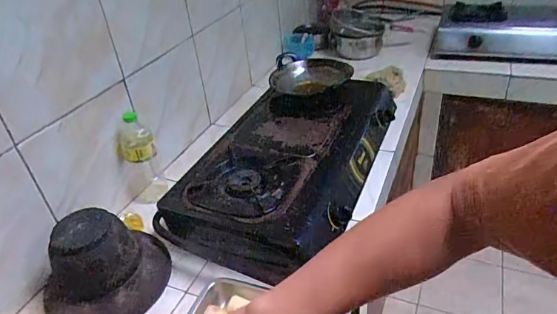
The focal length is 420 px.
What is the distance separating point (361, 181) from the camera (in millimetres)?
965

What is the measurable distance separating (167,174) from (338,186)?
584 mm

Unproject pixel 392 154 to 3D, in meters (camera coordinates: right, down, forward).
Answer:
(0.312, -0.007, 1.143)

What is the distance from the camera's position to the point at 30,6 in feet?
2.373

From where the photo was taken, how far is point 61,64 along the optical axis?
2.664 feet

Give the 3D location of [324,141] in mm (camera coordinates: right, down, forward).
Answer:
(109, -36, 1001)

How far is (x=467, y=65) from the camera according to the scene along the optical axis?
159.3cm

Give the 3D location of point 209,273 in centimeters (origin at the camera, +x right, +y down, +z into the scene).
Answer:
(-14.0, 23.6, 84.4)

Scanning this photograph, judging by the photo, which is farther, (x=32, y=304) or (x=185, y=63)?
(x=185, y=63)

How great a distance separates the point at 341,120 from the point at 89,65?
585 millimetres

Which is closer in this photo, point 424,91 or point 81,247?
point 81,247

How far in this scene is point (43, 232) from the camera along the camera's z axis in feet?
2.782

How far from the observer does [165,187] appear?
1.056 m

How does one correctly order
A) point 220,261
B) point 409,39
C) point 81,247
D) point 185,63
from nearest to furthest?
point 81,247
point 220,261
point 185,63
point 409,39

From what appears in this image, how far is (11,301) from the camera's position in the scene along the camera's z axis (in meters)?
0.806

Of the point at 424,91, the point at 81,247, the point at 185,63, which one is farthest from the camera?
the point at 424,91

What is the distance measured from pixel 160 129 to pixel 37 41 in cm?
54.7

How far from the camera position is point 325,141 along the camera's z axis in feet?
3.282

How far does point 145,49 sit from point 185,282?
637mm

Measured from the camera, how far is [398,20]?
6.235 ft

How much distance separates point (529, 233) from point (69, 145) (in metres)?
0.827

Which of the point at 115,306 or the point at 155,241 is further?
the point at 155,241

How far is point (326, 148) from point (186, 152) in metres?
0.483
